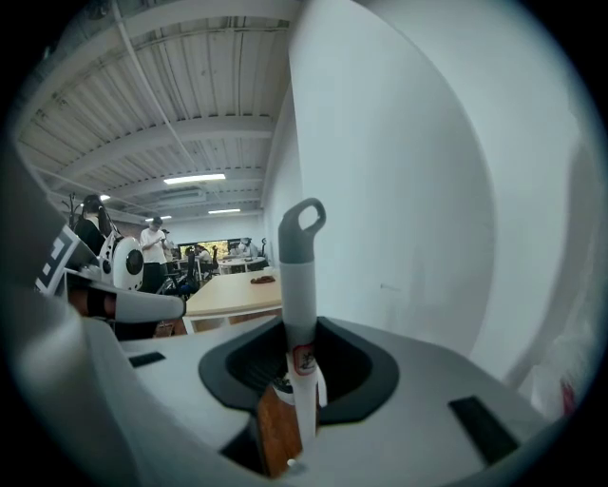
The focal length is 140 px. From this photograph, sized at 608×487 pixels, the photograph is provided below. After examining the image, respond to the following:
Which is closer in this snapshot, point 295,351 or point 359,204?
point 295,351

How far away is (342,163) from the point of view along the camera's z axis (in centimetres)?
30.8

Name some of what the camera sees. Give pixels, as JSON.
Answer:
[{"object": "broom", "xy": [298, 276]}]

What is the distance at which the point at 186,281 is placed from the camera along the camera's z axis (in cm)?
209.9

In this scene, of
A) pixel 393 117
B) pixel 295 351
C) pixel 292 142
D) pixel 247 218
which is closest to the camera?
pixel 295 351

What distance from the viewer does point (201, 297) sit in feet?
3.017

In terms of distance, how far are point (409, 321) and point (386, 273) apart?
0.089 meters

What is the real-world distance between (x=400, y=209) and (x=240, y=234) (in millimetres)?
4718

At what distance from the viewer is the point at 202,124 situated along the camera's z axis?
149.6 centimetres

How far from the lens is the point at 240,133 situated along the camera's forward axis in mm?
1767

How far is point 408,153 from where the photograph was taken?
160 millimetres

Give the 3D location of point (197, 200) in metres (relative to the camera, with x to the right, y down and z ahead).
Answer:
(-3.295, -1.199, 3.697)

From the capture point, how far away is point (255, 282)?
1.241m

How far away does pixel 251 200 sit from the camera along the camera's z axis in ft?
14.251

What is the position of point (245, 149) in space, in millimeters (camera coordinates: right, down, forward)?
(-1246, -1887, 2601)

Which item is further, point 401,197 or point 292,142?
point 292,142

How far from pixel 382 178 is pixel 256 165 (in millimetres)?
3860

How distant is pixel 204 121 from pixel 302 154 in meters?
2.268
